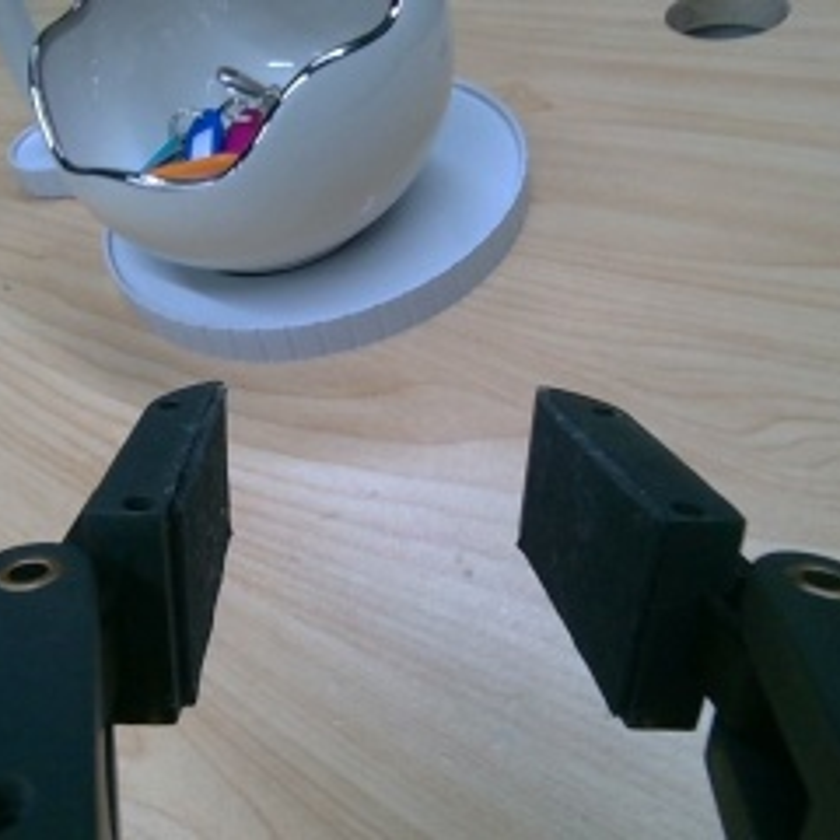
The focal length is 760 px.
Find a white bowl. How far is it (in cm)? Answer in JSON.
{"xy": [351, 57], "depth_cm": 19.7}
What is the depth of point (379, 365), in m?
0.25
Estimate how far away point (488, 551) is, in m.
0.20
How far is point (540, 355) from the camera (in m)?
0.24
